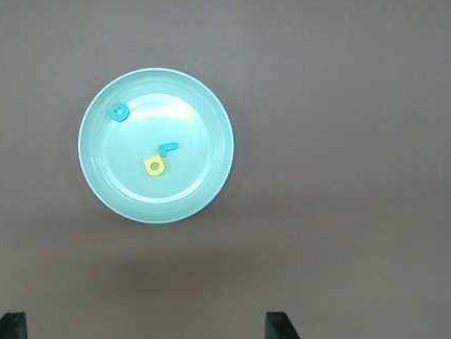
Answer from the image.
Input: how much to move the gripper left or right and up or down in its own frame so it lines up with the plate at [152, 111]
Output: Shift 1.7 centimetres to the left and 10.5 centimetres up.
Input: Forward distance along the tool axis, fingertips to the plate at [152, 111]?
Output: Estimated 37.5 centimetres.
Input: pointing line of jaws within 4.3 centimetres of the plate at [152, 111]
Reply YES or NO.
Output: NO
